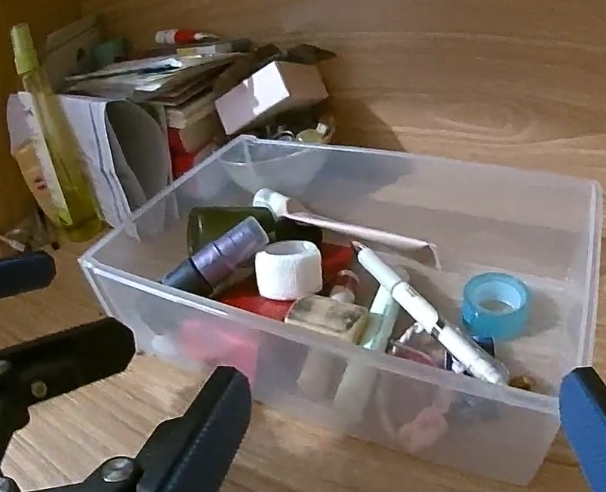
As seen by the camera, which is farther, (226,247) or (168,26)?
(168,26)

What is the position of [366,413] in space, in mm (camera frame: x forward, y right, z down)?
(189, 25, 71)

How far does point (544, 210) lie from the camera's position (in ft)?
0.82

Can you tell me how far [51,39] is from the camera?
423mm

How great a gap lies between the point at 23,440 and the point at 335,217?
10.74 inches

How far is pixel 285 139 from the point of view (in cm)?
38.0

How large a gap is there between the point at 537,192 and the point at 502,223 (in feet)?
0.11

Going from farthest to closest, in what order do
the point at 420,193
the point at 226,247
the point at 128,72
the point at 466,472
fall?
the point at 128,72
the point at 420,193
the point at 226,247
the point at 466,472

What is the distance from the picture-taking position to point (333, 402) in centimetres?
19.7

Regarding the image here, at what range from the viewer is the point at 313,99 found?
0.40m

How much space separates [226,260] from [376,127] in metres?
0.21

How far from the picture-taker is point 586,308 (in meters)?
0.16

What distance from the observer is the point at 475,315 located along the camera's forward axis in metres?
0.24

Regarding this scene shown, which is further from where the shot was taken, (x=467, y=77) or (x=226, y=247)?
(x=467, y=77)

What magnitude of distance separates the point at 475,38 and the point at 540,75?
0.194 feet

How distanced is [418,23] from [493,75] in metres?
0.07

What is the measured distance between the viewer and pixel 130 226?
27.3cm

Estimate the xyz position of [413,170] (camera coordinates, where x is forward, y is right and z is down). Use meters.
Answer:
(0.284, 0.069, -0.048)

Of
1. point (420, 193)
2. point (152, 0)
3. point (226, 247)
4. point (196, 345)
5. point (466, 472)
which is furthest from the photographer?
point (152, 0)

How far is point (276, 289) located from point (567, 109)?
26.3 centimetres

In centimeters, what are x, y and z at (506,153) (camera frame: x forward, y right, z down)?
(36.3, 17.0, -8.0)

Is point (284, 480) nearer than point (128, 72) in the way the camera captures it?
Yes

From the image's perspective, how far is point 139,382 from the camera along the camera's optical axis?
0.27 metres
